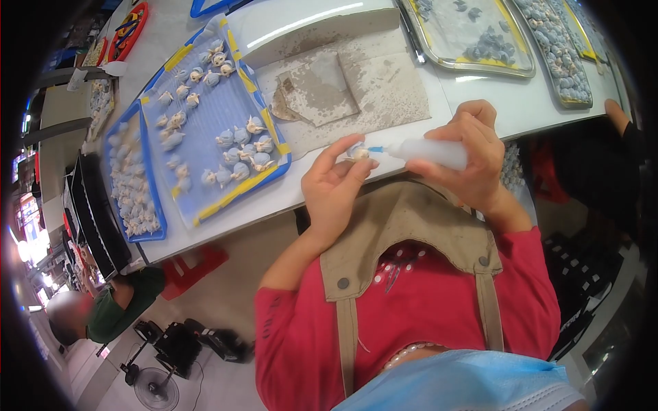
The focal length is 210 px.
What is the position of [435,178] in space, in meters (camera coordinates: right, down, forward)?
(0.093, -0.032, 0.175)

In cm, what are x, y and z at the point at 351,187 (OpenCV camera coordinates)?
(2.1, -2.8, 23.3)

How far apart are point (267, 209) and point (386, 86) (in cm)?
27.0

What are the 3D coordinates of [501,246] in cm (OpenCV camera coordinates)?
(22.3, 4.4, 21.2)

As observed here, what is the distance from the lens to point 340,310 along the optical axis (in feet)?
0.659

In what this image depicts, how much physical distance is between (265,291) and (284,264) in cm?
6.6

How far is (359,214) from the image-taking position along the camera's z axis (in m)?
0.275

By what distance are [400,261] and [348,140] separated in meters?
0.150

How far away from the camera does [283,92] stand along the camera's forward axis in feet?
0.880

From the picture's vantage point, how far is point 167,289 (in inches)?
35.60

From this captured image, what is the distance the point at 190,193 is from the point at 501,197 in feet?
1.589

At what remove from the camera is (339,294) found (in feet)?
0.708

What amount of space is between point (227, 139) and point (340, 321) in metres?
0.291

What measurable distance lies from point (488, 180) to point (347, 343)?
202 mm

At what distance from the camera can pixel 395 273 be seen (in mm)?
225

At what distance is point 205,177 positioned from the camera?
0.300 meters

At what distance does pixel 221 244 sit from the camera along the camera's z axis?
4.186ft

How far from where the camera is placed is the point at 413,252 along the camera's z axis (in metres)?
0.230
